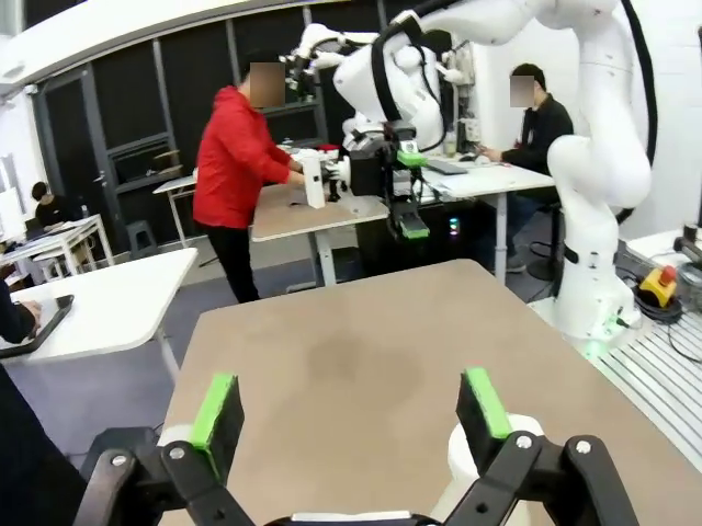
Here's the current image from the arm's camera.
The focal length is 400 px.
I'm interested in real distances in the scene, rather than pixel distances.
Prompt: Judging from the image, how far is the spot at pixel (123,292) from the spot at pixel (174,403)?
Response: About 601mm

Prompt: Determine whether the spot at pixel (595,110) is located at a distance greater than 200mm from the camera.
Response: Yes

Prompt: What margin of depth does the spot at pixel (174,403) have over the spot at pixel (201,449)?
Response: About 432mm

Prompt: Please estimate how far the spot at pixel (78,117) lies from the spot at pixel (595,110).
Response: About 5156mm

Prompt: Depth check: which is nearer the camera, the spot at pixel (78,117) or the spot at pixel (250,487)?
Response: The spot at pixel (250,487)

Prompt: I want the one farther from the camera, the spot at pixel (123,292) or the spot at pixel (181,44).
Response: The spot at pixel (181,44)

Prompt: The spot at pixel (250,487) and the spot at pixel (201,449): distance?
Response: About 344mm

